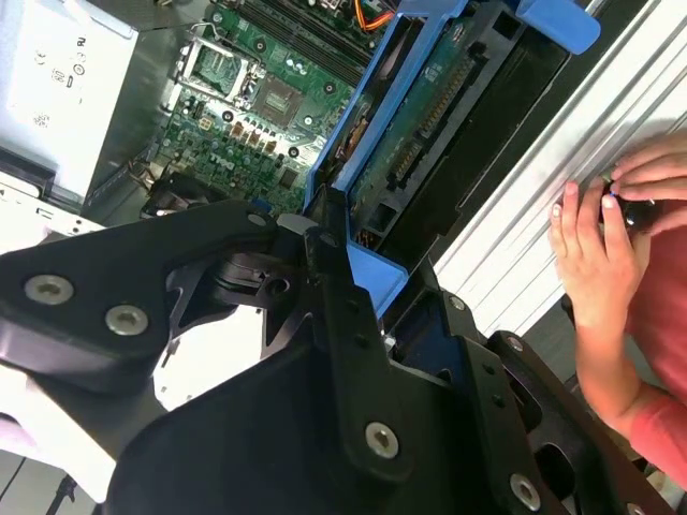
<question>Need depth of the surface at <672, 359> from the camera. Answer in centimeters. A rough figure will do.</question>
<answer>Approx. 63 centimeters</answer>
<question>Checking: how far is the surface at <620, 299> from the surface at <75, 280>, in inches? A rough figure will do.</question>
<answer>Approx. 24 inches</answer>
